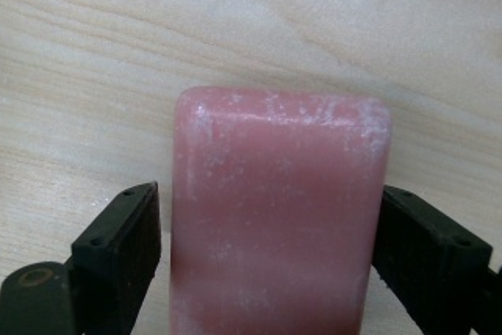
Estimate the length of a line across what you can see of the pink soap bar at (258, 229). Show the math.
Real size ~ 4.4 cm
Opposite edges: (172, 226), (374, 235)
Size in pixels = sqrt((374 - 172)**2 + (235 - 226)**2) = 202 px
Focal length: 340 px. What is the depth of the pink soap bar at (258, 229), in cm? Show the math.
Distance from the camera = focal length * real size / size in pixels = 340 * 4.4 / 202 = 7.4 cm
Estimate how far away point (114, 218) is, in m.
0.07
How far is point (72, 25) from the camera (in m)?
0.10
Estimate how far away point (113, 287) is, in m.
0.07
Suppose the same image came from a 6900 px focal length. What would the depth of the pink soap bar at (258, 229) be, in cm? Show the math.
Distance from the camera = focal length * real size / size in pixels = 6900 * 4.4 / 202 = 150.3 cm
